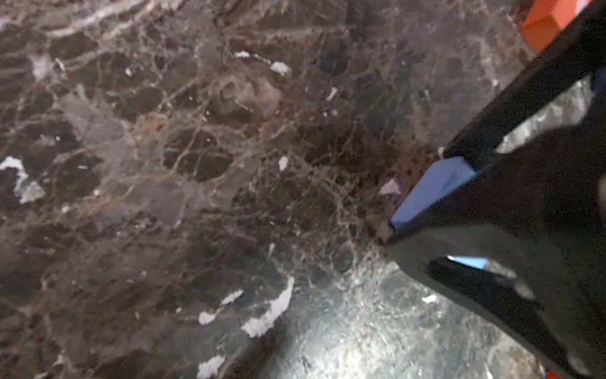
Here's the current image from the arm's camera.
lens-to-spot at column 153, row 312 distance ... 0.118 m
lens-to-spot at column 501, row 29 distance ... 0.181 m
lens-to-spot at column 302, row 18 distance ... 0.144 m
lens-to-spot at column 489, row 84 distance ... 0.176 m
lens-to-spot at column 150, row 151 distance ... 0.122 m
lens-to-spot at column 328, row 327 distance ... 0.139 m
